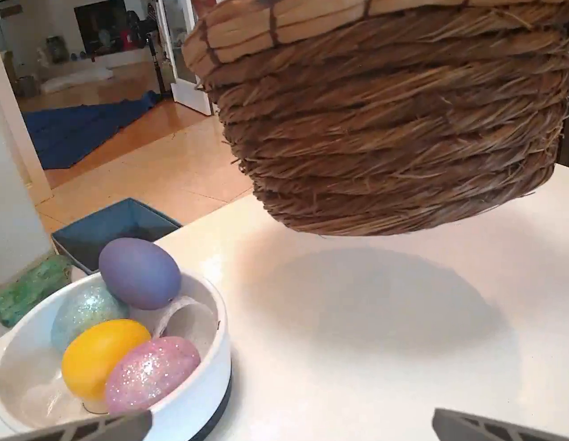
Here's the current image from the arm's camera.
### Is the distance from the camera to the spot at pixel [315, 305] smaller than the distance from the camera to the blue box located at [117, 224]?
yes

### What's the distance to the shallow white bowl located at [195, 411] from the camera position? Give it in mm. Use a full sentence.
Looking through the camera, the shallow white bowl located at [195, 411] is about 211 millimetres away.

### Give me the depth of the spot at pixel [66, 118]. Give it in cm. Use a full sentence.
The spot at pixel [66, 118] appears at a camera distance of 418.9 centimetres.

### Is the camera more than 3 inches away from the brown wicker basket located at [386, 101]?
yes

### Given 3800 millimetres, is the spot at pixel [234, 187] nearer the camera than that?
yes

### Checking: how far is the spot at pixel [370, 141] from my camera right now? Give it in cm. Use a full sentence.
From the viewpoint of this photo, the spot at pixel [370, 141] is 19.3 centimetres away.

